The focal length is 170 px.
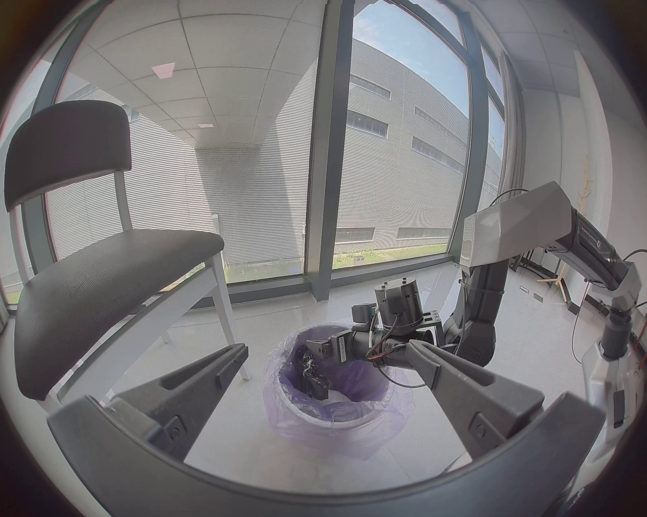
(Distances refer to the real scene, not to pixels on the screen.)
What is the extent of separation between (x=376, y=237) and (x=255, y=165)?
76.9 cm

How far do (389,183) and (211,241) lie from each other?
96.5cm

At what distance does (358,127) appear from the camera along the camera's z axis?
0.718 meters

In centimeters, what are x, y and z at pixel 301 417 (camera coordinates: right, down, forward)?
(-3.2, 22.9, 19.8)

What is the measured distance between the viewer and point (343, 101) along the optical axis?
20.11 inches

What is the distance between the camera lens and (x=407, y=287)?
0.199m

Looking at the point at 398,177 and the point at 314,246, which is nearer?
the point at 314,246

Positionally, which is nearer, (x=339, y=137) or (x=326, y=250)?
(x=339, y=137)

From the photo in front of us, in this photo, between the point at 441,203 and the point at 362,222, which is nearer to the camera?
the point at 362,222

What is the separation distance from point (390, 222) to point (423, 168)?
45.6 centimetres

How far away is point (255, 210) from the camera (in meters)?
0.698

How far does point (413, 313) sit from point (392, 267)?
3.196ft

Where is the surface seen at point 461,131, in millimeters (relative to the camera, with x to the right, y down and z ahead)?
(1161, -1079, 1017)

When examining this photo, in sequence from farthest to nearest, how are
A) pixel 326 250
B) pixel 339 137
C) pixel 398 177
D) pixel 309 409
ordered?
pixel 398 177, pixel 326 250, pixel 339 137, pixel 309 409

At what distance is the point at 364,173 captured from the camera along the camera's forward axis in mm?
833

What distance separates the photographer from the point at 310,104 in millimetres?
603

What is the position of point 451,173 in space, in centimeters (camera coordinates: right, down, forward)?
(102.7, -69.2, 112.9)

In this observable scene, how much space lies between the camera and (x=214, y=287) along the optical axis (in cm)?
28.8

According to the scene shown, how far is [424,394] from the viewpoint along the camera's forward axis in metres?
0.420

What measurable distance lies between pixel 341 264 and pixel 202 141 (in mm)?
898

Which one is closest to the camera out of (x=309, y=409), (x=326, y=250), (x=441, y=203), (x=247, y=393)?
(x=309, y=409)

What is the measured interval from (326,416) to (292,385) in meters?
0.101

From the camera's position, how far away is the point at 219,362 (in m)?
0.064
